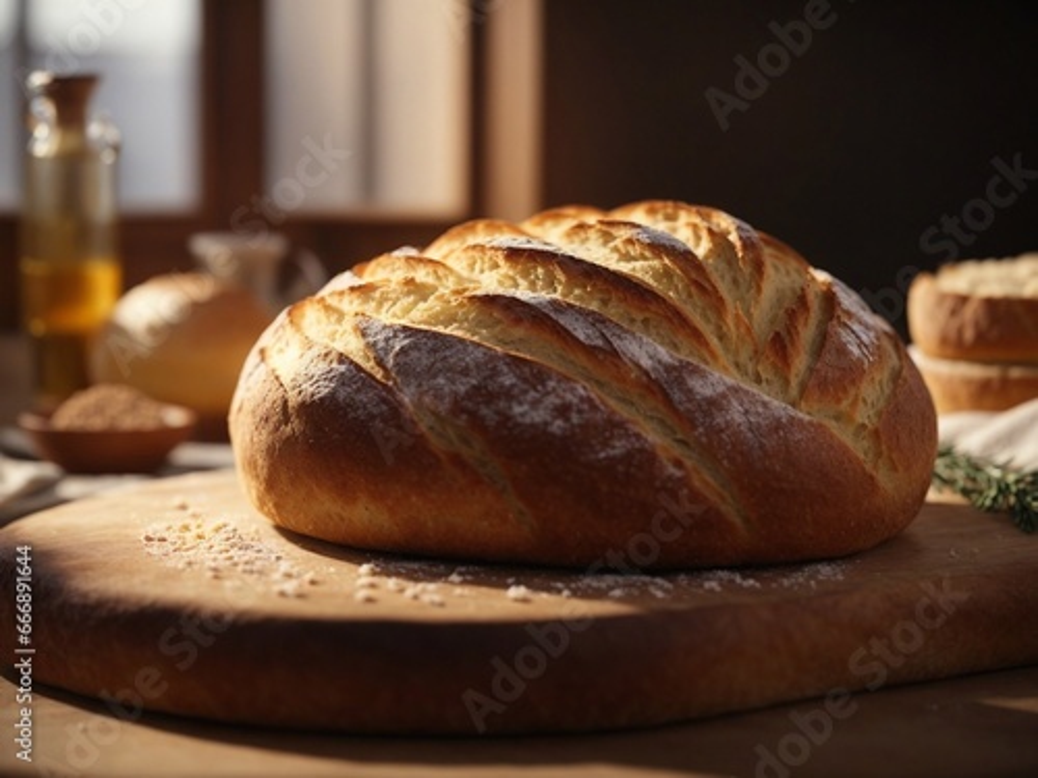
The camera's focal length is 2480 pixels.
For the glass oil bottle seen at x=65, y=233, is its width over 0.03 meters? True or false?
True
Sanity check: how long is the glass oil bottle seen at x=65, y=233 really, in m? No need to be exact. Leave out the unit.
0.2
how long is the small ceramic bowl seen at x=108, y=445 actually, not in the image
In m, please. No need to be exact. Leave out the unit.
0.1
